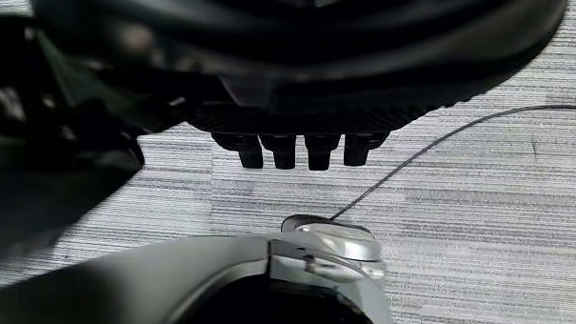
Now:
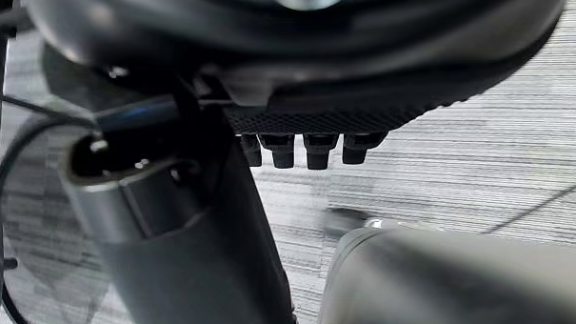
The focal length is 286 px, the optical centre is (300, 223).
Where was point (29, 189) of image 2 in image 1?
out of view
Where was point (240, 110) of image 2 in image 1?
on the gripper
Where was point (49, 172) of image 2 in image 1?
out of view
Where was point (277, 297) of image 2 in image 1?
on the gripper
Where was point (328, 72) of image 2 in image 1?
on the gripper
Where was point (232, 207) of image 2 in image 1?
moved
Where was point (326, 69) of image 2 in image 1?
on the gripper
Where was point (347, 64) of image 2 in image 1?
on the gripper
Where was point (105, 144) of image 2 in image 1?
on the gripper
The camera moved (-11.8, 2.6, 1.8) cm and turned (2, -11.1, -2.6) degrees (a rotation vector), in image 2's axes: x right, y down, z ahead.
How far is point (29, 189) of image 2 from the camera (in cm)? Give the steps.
Match in image 1: out of view, so can't triangulate
Depth ~ 94.1 cm
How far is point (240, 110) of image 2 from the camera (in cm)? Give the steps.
Match in image 1: it moves with the camera, so can't triangulate
Depth ~ 5.8 cm
